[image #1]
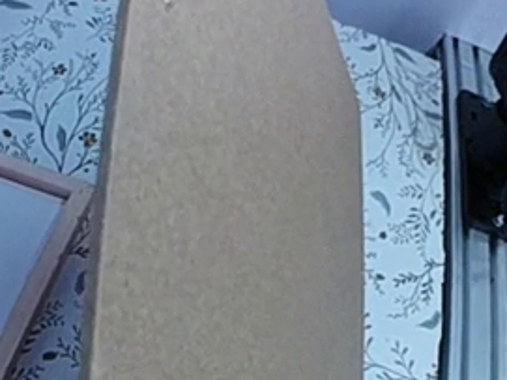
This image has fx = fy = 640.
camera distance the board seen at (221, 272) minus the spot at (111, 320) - 44 millimetres
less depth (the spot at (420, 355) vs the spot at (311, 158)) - the spot at (311, 158)
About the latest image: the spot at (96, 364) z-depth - 79 millimetres
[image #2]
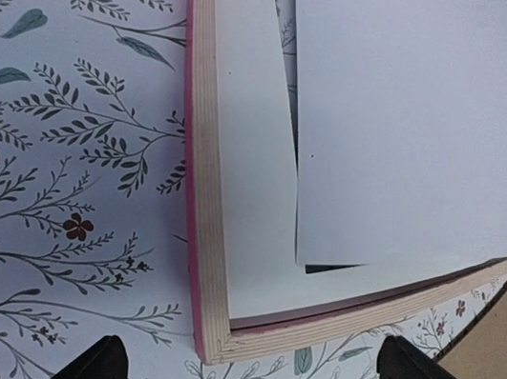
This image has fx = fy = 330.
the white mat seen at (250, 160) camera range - 190 millimetres
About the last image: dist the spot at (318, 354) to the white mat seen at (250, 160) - 128 millimetres
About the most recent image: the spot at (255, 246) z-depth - 180 millimetres
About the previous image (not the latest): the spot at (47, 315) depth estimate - 412 millimetres
